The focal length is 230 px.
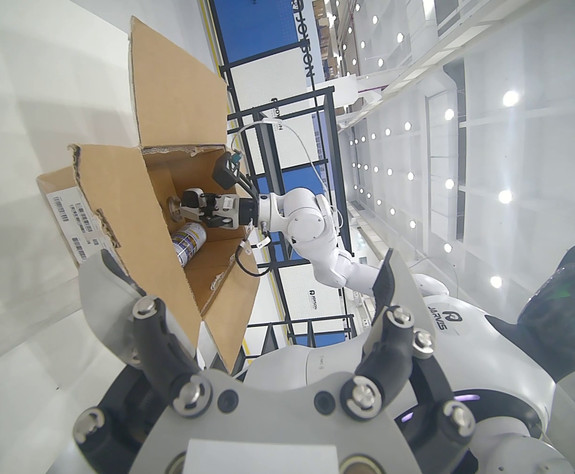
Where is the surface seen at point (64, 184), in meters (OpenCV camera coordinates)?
(-0.272, -0.064, 0.251)

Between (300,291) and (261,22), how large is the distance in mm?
3749

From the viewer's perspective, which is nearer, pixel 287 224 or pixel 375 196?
pixel 287 224

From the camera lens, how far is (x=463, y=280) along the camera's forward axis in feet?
14.98

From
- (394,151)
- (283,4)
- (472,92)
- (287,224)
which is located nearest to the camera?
(287,224)

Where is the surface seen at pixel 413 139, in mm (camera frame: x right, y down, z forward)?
(2840, -2196, 5145)

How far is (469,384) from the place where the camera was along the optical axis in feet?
1.15

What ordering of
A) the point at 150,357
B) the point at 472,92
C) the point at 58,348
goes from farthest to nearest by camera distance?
the point at 472,92 > the point at 58,348 > the point at 150,357

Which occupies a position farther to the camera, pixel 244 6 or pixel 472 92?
pixel 472 92

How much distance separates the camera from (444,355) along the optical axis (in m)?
0.39

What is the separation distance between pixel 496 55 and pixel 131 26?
554.5 cm

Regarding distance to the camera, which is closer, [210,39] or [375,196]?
[210,39]

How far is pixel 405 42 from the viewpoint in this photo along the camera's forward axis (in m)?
4.26

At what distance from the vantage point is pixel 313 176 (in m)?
3.26

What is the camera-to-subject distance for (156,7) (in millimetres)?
1658

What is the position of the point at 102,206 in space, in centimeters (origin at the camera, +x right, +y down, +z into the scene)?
(-12.2, -2.0, 14.1)

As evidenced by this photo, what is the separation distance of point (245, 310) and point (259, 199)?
0.743 ft

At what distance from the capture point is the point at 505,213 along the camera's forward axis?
4.04 meters

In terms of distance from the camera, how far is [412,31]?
4041mm

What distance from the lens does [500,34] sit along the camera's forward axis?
3.29m

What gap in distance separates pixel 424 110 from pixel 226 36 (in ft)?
13.25

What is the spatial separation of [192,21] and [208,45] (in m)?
0.37

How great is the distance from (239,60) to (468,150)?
172.41 inches
